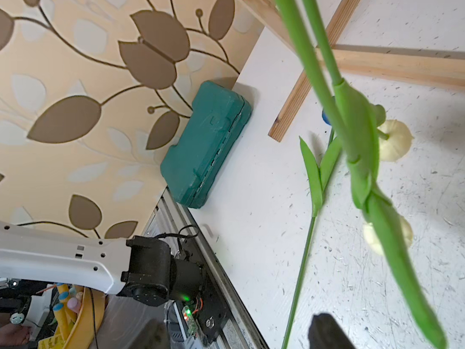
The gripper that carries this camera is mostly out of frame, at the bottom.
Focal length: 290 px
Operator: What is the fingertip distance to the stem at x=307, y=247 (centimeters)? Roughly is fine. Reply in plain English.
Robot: Roughly 29 centimetres.
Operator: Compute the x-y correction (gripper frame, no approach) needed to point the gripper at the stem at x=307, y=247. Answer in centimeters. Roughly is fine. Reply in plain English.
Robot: Shift 9 centimetres right and 16 centimetres down.
